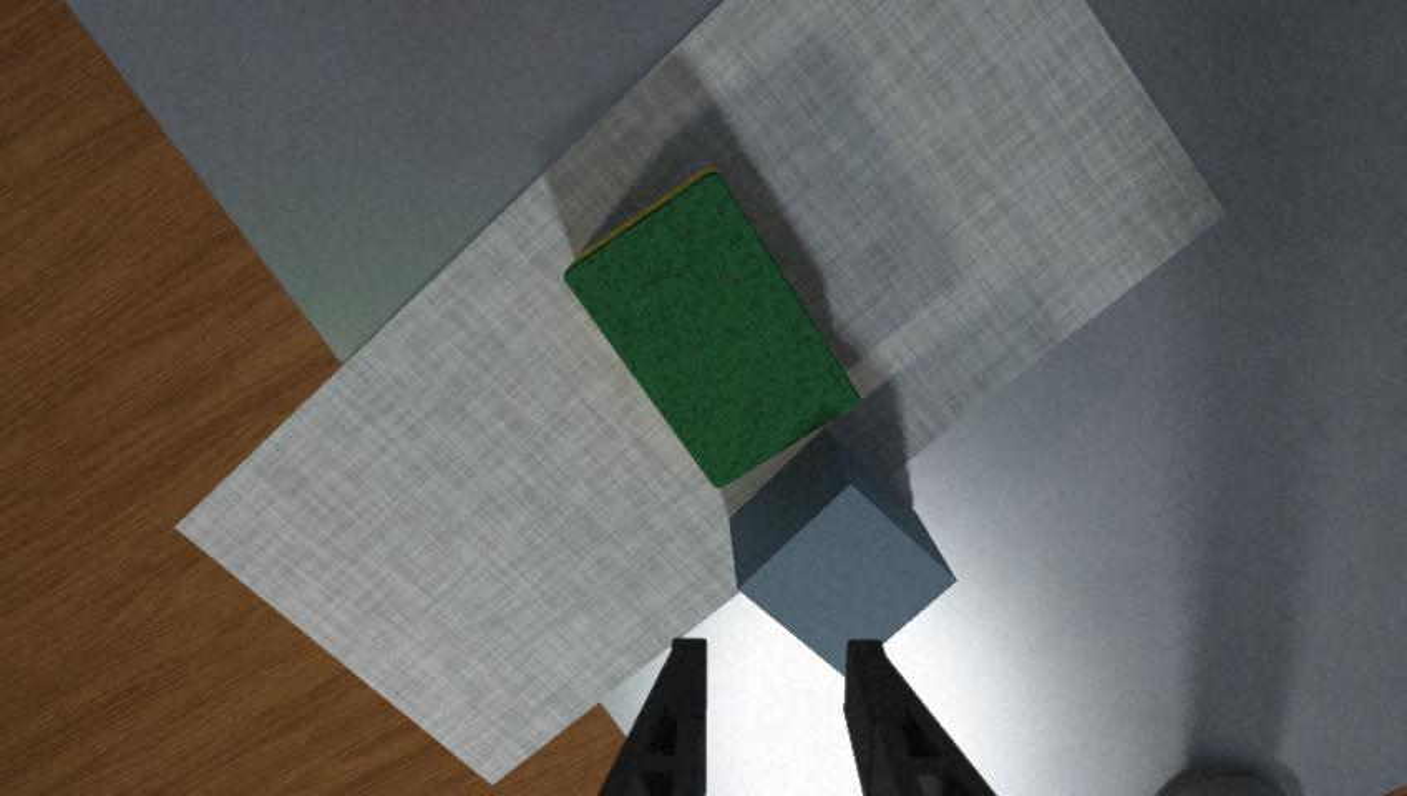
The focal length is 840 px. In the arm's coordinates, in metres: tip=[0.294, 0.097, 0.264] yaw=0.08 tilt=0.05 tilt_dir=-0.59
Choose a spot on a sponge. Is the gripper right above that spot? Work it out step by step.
Sponge: at (710, 329)
Where the gripper would land: (715, 328)
Offset right in the picture ≈ -0.002 m
Offset up in the picture ≈ 0.000 m
Picture right, in the arm's axes = (cos(yaw), sin(yaw)) = (cos(0.08), sin(0.08)) = (0.997, 0.080)
Picture up, in the arm's axes = (-sin(yaw), cos(yaw)) = (-0.080, 0.997)
Move = offset right × picture right + offset up × picture up = -0.002 × (0.997, 0.080) + 0.000 × (-0.080, 0.997) = (-0.002, 0.000) m
Goal = tip + move = (0.294, 0.097) + (-0.002, 0.000) = (0.292, 0.097) m
Distance to move = √((-0.002)² + 0.000²) = 0.002 m
Lined up (within 0.02 m)? 0.002 < 0.02, so yes
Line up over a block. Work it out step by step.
Block: at (835, 553)
Where the gripper would land: (715, 328)
Offset right in the picture ≈ 0.048 m
Offset up in the picture ≈ -0.087 m
Picture right, in the arm's axes = (cos(yaw), sin(yaw)) = (cos(0.08), sin(0.08)) = (0.997, 0.080)
Picture up, in the arm's axes = (-sin(yaw), cos(yaw)) = (-0.080, 0.997)
Move = offset right × picture right + offset up × picture up = 0.048 × (0.997, 0.080) + (-0.087) × (-0.080, 0.997) = (0.055, -0.083) m
Goal = tip + move = (0.294, 0.097) + (0.055, -0.083) = (0.349, 0.014) m
Distance to move = √(0.055² + (-0.083)²) = 0.100 m
Lined up before the move (within 0.02 m)? 0.100 ≥ 0.02, so no
